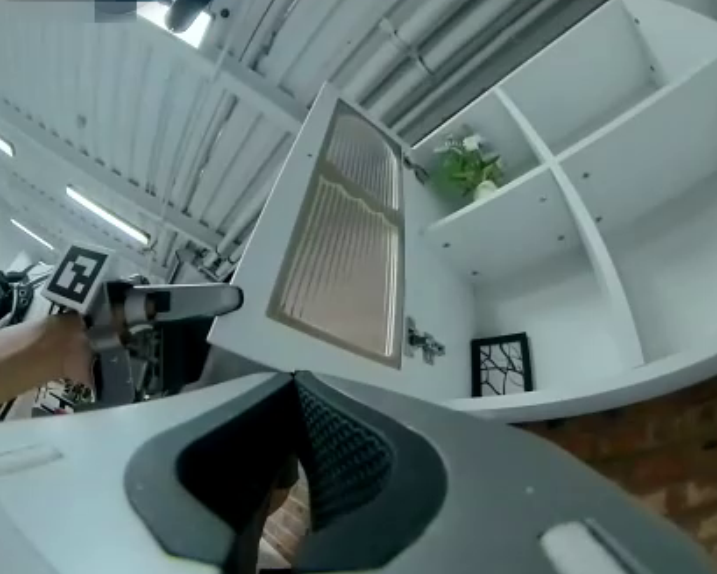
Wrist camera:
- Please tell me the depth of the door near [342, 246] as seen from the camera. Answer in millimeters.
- 382 mm
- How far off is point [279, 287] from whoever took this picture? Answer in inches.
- 11.4 in
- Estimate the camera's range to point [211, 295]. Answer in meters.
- 0.204 m
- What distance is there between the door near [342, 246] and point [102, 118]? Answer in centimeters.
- 285.8 cm
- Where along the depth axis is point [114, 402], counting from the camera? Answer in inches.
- 6.1 in
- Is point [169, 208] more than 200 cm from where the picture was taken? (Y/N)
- Y
